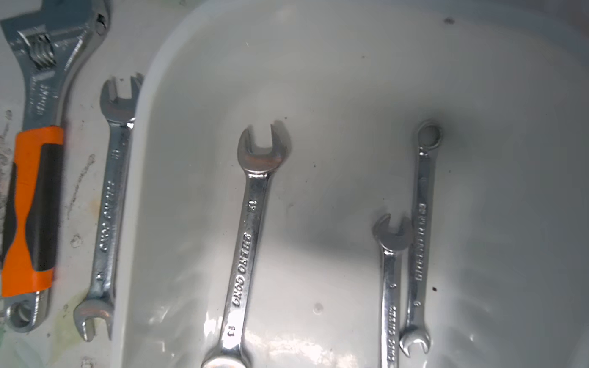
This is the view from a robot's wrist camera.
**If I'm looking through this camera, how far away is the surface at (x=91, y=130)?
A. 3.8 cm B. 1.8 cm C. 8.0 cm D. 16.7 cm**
D.

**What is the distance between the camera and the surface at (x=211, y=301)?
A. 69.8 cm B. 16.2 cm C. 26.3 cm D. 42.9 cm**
B.

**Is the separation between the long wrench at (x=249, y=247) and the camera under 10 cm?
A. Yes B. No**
B.

